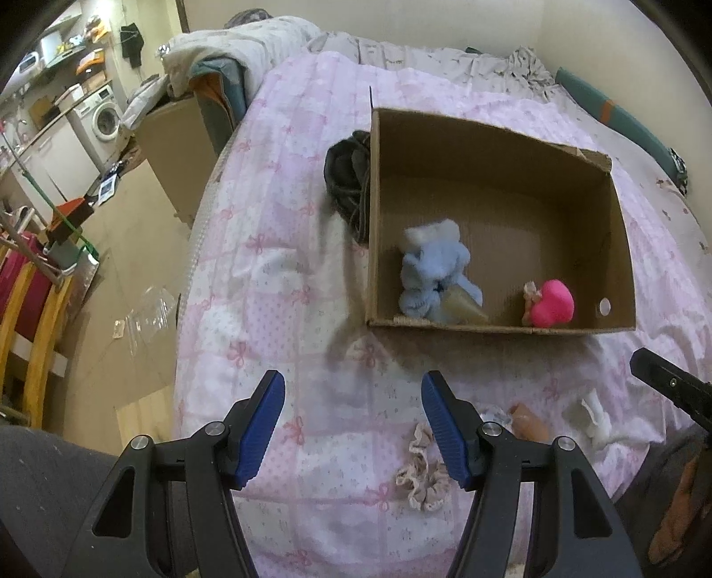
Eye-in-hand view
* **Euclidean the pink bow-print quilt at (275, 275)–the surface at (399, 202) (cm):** 16
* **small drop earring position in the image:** can't see any small drop earring
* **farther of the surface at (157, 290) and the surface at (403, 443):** surface at (157, 290)
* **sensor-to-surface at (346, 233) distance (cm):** 32
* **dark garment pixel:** (343, 178)
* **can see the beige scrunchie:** true
